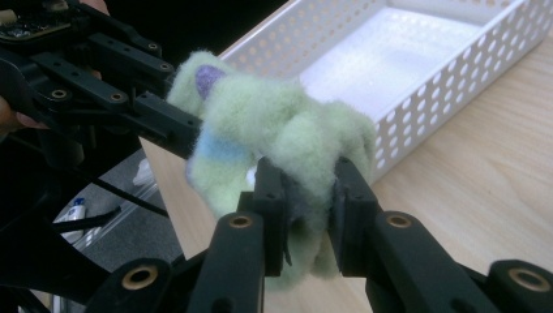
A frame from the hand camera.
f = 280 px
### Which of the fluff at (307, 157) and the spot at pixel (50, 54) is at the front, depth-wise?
fluff at (307, 157)

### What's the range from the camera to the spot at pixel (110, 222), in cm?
133.9

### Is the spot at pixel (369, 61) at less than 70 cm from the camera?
yes

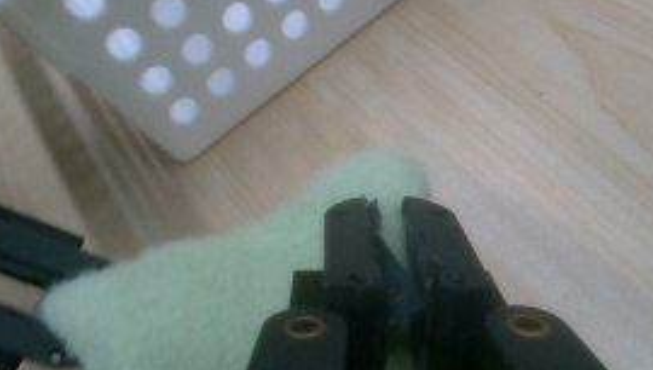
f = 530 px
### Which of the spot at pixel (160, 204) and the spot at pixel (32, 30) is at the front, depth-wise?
spot at pixel (32, 30)

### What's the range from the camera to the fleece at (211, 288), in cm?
12.5

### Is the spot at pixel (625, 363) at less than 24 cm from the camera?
yes

